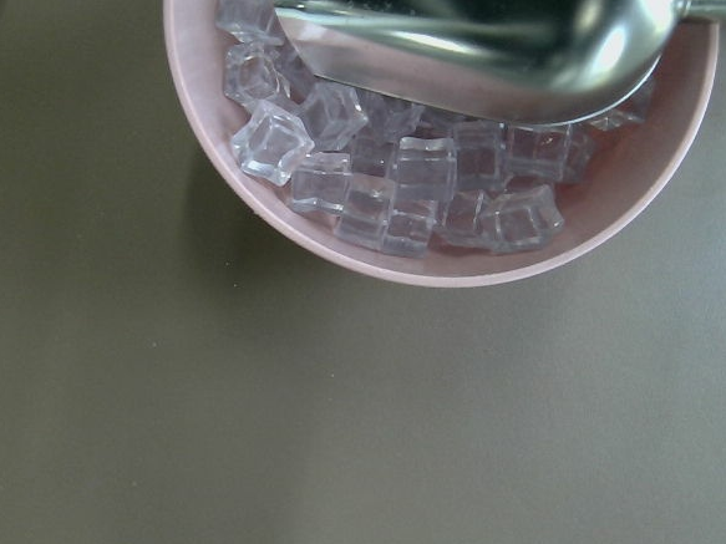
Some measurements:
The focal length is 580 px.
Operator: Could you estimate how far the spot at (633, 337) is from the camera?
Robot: 30.0 centimetres
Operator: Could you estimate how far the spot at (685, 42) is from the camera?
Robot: 21.7 centimetres
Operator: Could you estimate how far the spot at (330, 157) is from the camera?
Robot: 24.1 centimetres
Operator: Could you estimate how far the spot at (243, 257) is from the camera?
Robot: 29.3 centimetres
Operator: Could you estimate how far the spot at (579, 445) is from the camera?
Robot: 29.5 centimetres
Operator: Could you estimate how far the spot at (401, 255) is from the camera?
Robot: 25.3 centimetres
